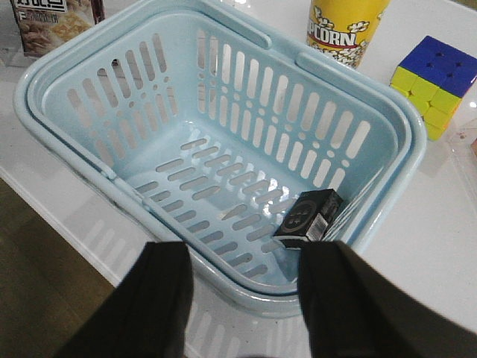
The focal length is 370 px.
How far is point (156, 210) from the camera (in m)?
0.258
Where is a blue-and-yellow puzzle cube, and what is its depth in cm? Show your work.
Position in the image: (434, 76)
Opposite edges: (398, 66), (459, 102)
Size in pixels = sqrt((459 - 398)^2 + (102 - 66)^2) = 71 px
True size: about 8.8 cm
Depth = focal length * true size / size in pixels = 370 * 8.8 / 71 = 45.9 cm
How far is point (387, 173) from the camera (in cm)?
28.1
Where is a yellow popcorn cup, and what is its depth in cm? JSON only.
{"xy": [341, 25], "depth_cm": 49.5}
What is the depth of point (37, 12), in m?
0.530
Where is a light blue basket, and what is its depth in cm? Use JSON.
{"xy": [197, 115], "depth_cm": 52.0}
